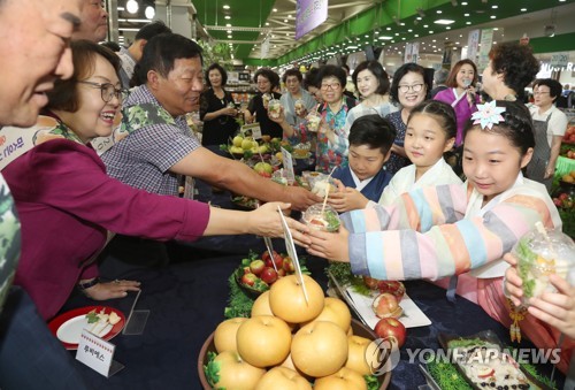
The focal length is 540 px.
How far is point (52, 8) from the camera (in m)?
0.75
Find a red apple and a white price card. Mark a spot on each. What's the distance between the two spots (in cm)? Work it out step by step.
Red apple: pixel (391, 330), depth: about 110.5 cm
White price card: pixel (292, 253), depth: about 96.0 cm
Offset in the image plane: about 26.8 cm
Depth offset = 110.5 - 96.0 = 14.5 cm
Total distance = sqrt(offset in the image plane^2 + depth offset^2) = sqrt(26.8^2 + 14.5^2) = 30.5 cm
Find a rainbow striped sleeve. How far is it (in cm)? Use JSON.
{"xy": [444, 237], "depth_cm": 118.4}
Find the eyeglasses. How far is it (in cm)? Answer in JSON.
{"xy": [109, 91], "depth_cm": 134.4}
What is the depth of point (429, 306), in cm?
130.4
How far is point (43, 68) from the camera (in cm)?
76.6
